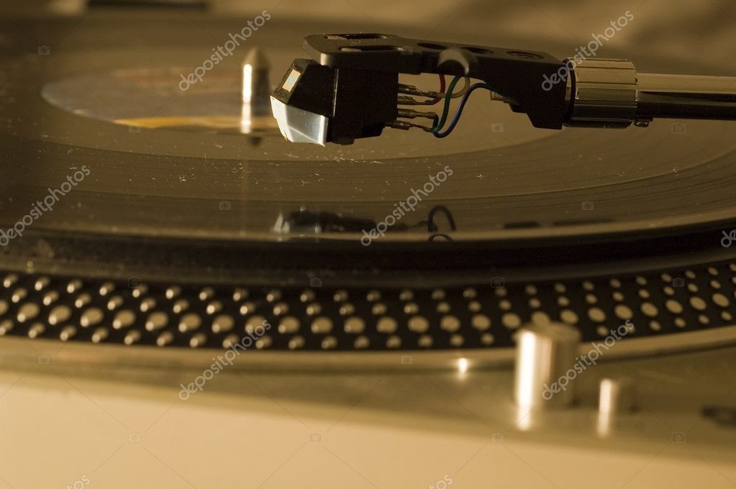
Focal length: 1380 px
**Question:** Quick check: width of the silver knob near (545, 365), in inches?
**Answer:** 0.4 in.

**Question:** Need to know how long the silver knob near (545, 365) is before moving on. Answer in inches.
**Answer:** 0.6 in.

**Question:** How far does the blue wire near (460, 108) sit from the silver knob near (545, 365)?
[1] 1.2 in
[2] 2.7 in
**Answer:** [2] 2.7 in

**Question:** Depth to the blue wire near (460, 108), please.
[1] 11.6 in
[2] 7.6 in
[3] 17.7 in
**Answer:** [1] 11.6 in

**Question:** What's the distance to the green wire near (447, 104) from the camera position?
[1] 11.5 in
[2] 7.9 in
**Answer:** [1] 11.5 in

